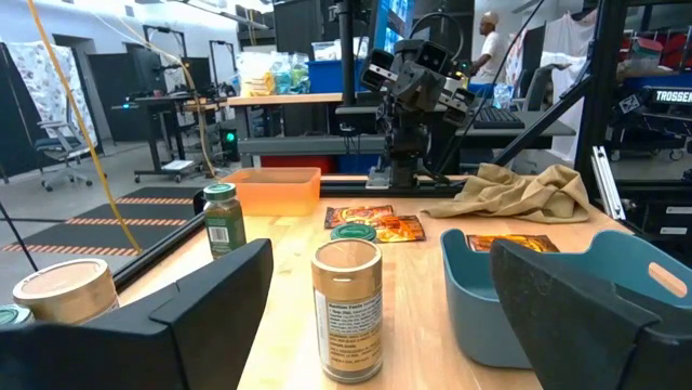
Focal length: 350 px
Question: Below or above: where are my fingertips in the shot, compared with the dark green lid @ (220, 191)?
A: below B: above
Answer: A

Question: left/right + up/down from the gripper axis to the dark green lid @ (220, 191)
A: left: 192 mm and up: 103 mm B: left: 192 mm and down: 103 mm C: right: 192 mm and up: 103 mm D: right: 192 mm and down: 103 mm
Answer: B

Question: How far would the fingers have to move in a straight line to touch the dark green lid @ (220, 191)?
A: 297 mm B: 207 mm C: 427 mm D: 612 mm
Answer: C

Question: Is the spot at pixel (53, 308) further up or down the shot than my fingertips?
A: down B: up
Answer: A

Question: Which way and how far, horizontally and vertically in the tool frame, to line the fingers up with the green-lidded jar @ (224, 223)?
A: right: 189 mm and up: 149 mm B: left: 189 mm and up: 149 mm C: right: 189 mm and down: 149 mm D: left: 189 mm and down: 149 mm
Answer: D

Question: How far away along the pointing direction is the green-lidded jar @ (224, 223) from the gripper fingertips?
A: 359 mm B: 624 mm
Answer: A

